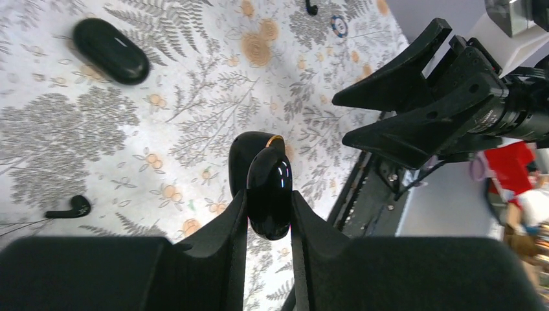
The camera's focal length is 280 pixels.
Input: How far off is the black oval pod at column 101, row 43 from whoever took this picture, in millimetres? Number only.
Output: 240
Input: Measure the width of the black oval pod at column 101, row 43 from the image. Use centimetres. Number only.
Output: 3.7
